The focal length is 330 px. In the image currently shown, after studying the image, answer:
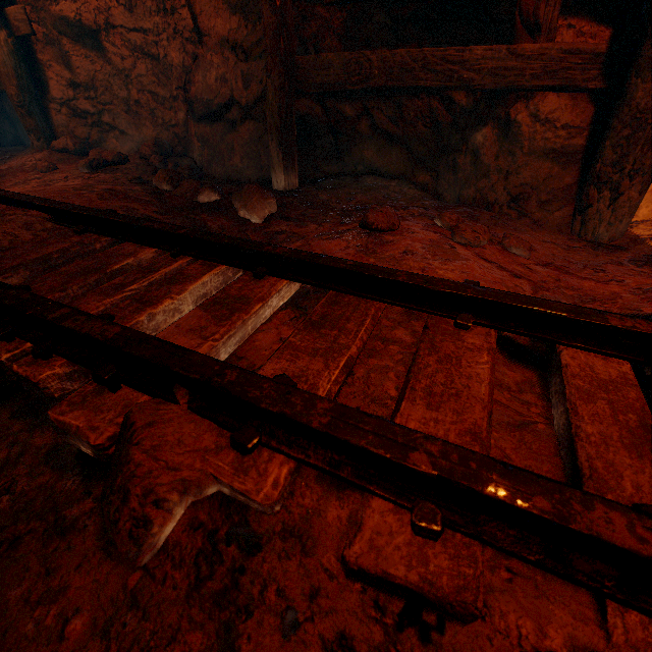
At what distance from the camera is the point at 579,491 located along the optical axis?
587 mm

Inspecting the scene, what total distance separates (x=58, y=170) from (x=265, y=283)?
4.06 m

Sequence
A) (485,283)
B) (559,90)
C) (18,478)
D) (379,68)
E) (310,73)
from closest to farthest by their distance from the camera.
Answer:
(18,478), (485,283), (559,90), (379,68), (310,73)

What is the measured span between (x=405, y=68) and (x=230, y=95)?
6.57 feet

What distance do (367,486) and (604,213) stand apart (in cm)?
257

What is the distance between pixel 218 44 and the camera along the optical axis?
3305 millimetres

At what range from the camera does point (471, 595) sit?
539 mm

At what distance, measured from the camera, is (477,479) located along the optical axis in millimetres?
604

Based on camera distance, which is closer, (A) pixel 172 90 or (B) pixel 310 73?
(B) pixel 310 73

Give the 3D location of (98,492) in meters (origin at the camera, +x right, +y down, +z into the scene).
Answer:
(-0.61, 0.44, 0.87)

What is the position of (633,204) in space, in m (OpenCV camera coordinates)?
(1.98, -0.79, 2.11)

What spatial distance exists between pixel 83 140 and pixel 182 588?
572 centimetres

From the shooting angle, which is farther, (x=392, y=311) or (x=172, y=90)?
(x=172, y=90)

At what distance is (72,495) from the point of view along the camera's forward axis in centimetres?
88

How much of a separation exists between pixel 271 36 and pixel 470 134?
176 centimetres

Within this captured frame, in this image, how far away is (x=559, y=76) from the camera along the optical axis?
212 cm

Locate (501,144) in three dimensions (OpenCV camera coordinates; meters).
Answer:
(1.32, -1.37, 2.46)

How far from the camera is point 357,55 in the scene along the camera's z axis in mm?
2512

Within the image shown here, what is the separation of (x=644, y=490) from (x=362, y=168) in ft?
11.5

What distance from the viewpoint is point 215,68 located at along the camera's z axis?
11.4 feet

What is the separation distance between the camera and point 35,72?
13.5 feet

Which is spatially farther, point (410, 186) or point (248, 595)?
point (410, 186)

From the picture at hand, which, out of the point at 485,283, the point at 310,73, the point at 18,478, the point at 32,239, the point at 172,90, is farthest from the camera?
the point at 172,90
